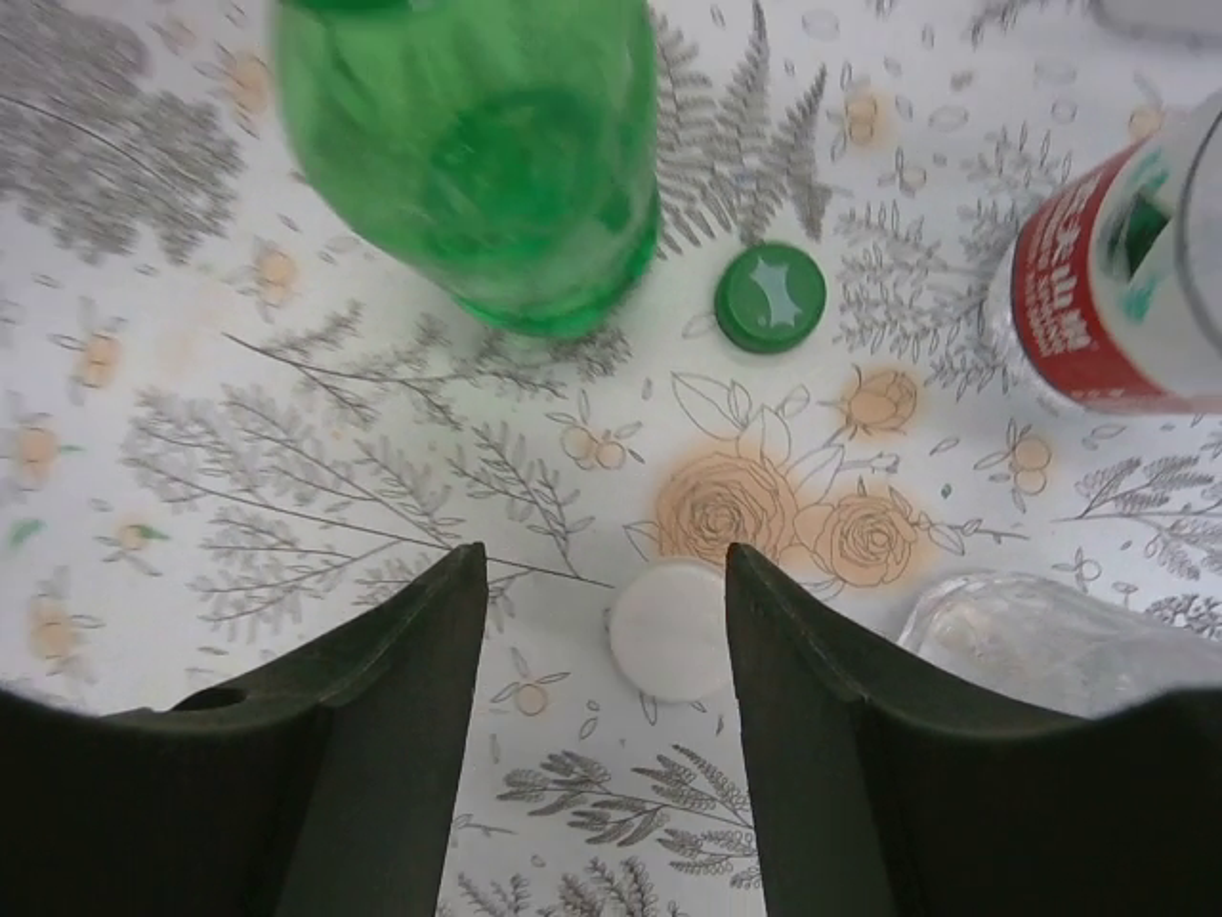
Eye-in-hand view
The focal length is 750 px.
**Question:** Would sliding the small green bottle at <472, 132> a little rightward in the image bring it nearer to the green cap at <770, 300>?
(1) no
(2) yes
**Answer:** (2)

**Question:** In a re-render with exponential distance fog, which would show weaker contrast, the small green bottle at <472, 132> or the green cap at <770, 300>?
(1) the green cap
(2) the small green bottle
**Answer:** (1)

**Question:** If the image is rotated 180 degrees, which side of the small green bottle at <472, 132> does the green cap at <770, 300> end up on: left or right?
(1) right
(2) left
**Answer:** (2)

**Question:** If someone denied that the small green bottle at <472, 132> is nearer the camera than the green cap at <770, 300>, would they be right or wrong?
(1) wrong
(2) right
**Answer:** (1)

